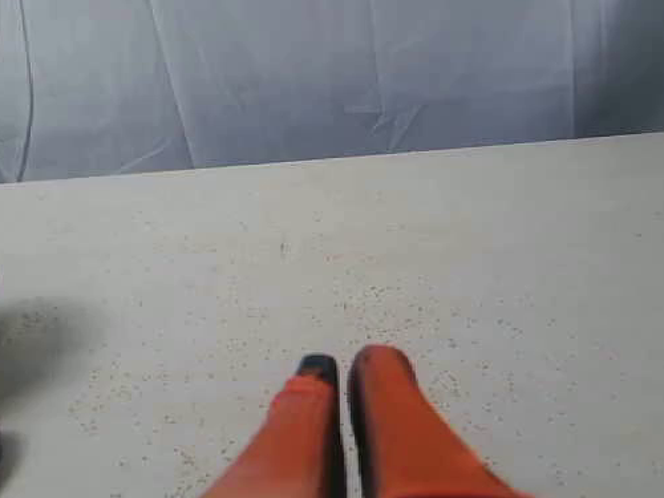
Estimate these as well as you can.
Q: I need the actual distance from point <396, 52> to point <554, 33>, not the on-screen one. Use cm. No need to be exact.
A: approximately 18 centimetres
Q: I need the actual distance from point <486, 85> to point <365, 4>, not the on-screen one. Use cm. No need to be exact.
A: approximately 17 centimetres
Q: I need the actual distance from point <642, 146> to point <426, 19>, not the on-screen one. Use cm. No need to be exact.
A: approximately 27 centimetres
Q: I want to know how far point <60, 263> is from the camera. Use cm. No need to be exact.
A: approximately 55 centimetres
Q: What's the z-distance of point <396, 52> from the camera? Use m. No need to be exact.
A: approximately 0.75 metres
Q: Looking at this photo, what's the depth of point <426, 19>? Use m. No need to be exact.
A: approximately 0.72 metres
